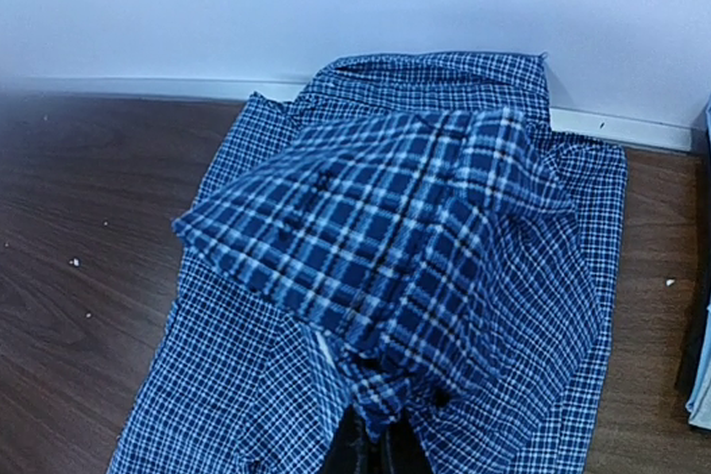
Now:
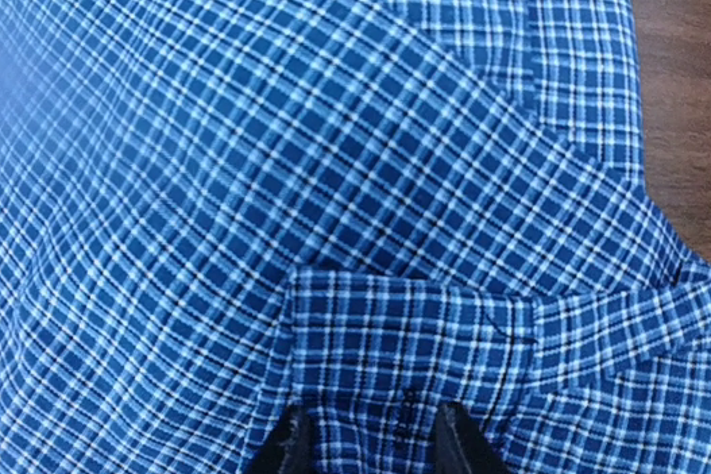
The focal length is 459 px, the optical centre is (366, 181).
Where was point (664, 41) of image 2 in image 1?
[636, 261]
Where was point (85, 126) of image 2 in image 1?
hidden
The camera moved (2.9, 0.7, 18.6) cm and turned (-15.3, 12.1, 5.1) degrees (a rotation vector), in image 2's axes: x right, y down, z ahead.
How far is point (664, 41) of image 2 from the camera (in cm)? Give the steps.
In image 1: (636, 261)
Lens distortion: too large to triangulate
Estimated depth ≈ 11.7 cm
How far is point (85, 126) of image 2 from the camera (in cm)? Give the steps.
In image 1: hidden, so can't triangulate
Estimated depth ≈ 10.1 cm
